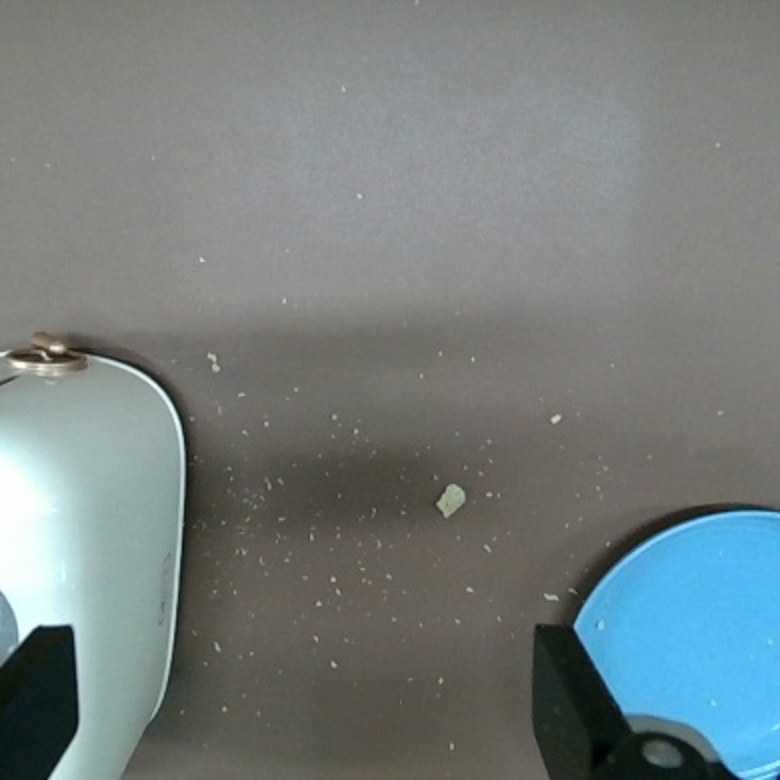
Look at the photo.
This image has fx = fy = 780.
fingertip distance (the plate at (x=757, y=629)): 39 cm
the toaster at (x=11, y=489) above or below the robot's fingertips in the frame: Above
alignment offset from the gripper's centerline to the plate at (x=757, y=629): Right 24 cm, then down 13 cm
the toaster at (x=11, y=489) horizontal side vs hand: Left
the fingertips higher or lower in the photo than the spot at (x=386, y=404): Lower
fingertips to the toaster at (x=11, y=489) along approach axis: 12 cm
